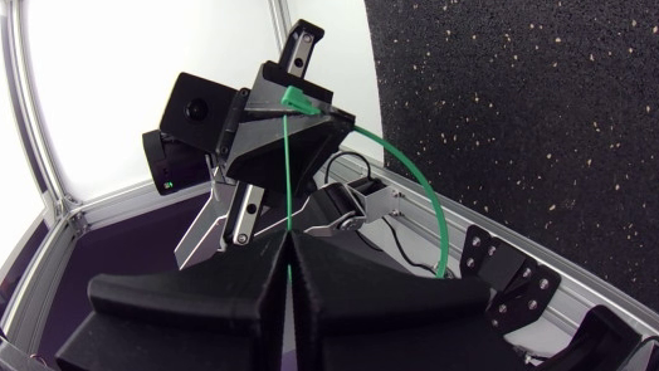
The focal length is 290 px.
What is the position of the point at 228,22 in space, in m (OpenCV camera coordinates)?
(-0.262, -0.437, 0.639)

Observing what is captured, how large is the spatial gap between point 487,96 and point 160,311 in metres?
0.361

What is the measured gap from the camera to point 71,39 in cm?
42.8

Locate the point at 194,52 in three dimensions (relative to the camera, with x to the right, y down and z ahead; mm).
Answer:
(-347, -347, 627)

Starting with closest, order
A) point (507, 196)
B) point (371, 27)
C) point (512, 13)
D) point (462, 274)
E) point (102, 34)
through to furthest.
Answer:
point (512, 13), point (507, 196), point (462, 274), point (371, 27), point (102, 34)

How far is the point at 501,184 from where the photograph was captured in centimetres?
32.2

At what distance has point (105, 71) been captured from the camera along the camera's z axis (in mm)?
517

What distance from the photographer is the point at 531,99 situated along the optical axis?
0.244 meters

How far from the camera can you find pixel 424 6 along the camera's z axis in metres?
0.313

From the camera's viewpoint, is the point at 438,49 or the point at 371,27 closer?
the point at 438,49

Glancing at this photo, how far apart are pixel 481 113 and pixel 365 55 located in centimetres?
26.0

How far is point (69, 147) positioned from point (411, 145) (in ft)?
2.728

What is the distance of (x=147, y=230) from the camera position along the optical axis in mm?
1273

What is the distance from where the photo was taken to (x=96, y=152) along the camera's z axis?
0.577 m

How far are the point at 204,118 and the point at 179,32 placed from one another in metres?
0.602

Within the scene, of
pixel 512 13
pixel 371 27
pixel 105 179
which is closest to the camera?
pixel 512 13

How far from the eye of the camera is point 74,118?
51.2 centimetres

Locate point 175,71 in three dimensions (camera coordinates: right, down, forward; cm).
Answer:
(-39.5, -29.5, 62.1)

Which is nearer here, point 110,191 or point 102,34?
point 102,34

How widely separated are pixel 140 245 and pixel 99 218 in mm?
792

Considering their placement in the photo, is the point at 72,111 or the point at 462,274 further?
the point at 72,111

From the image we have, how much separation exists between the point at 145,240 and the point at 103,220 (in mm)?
767

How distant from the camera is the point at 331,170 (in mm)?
699
